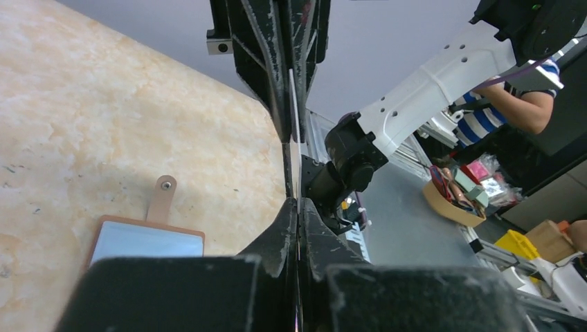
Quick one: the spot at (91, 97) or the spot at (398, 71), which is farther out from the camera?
The spot at (398, 71)

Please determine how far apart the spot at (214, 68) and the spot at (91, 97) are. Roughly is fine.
Around 12 inches

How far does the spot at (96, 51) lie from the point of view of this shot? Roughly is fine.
Around 18 inches

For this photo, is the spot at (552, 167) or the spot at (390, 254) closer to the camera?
The spot at (390, 254)

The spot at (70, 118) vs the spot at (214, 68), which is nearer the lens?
The spot at (70, 118)

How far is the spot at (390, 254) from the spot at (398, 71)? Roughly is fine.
Around 17 inches

